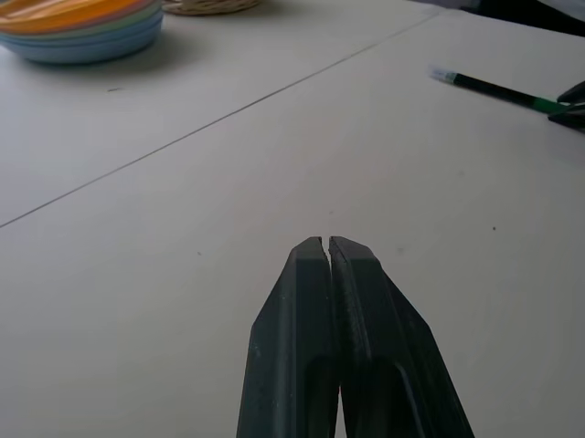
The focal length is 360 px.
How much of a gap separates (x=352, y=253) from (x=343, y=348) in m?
0.023

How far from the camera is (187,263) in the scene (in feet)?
0.630

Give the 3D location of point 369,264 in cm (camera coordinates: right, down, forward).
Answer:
(1.6, 0.9, 7.6)

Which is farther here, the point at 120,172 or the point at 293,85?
the point at 293,85

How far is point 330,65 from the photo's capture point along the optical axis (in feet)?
1.250

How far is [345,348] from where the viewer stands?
0.209 feet

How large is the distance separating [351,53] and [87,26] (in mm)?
266

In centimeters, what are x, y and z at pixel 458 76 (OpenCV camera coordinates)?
(16.8, -14.7, 36.1)

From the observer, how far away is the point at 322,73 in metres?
0.365

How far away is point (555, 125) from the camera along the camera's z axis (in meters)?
0.299

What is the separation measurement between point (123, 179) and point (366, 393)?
22.9cm

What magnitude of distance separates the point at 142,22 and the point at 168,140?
0.164 meters

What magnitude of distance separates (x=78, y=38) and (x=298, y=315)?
0.387m

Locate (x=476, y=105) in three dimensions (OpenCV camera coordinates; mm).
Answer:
(167, -105, 323)

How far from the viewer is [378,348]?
0.061 meters

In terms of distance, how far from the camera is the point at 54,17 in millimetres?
316

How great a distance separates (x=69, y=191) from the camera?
234 millimetres

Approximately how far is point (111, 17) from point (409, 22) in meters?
0.375

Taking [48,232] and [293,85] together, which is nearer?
[48,232]

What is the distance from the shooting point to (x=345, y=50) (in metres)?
0.410
